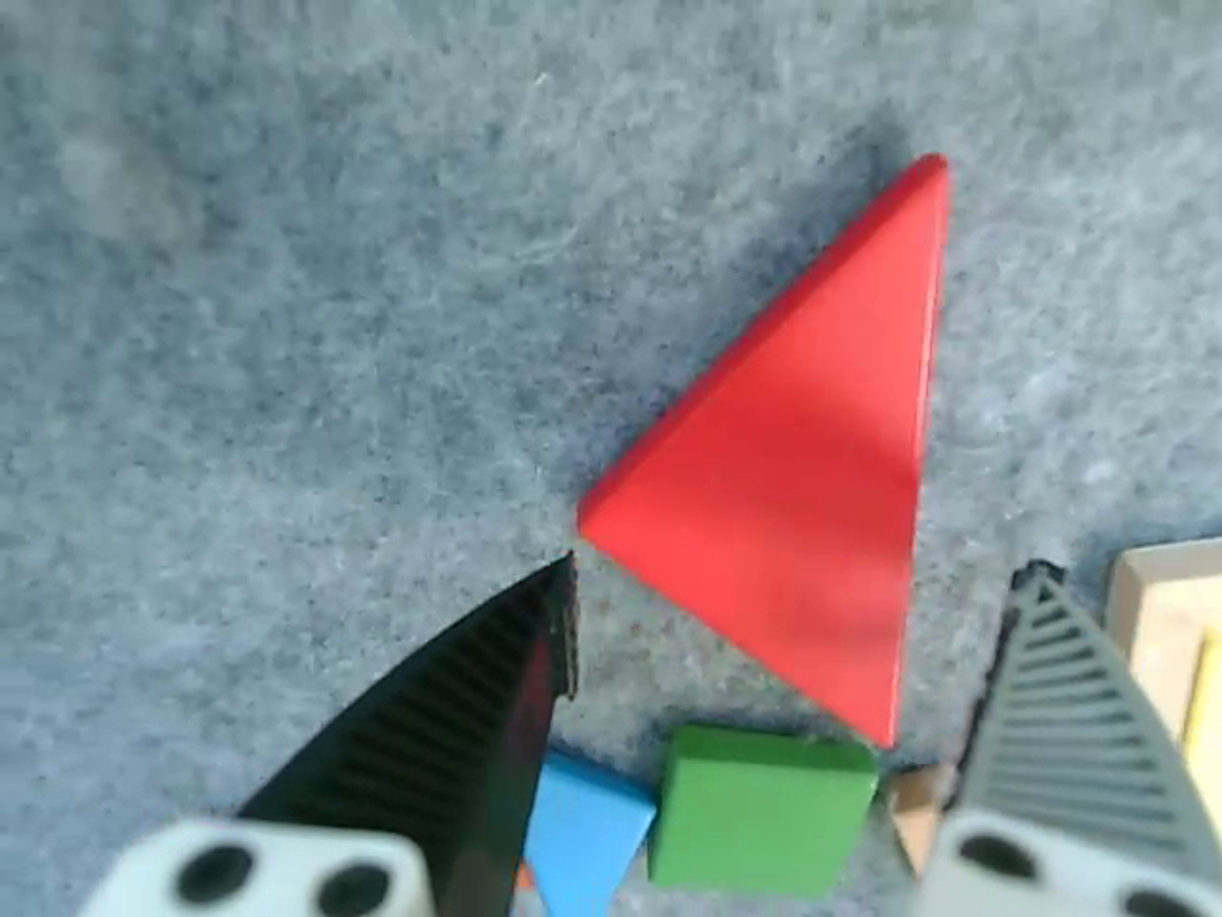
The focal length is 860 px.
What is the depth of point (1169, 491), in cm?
12.6
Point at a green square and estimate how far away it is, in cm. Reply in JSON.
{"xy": [755, 810], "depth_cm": 14.9}
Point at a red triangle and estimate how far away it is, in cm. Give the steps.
Position in the image: (802, 505)
Edge pixels: (653, 425), (923, 453)
Apparent size = sqrt((923 - 653)^2 + (453 - 425)^2) = 271 px
True size ≈ 3.6 cm
Distance = focal length * true size / apparent size = 860 * 3.6 / 271 = 11.4 cm
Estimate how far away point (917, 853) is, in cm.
15.4
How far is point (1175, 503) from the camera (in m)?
0.127
